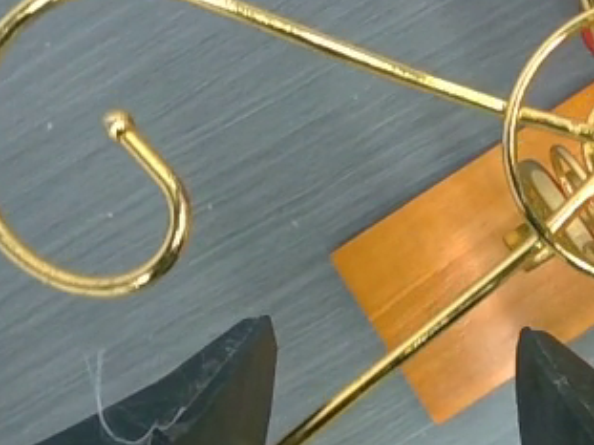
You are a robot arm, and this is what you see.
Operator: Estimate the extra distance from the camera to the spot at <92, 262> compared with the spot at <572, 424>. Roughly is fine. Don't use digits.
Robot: forty-one centimetres
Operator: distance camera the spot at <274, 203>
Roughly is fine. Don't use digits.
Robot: forty-eight centimetres
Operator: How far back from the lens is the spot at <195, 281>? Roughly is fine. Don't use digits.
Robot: forty-nine centimetres
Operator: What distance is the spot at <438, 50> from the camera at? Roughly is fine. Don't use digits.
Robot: forty-seven centimetres
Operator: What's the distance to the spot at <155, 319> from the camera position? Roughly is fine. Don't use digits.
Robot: forty-nine centimetres
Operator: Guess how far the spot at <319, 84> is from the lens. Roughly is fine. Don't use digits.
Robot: forty-eight centimetres
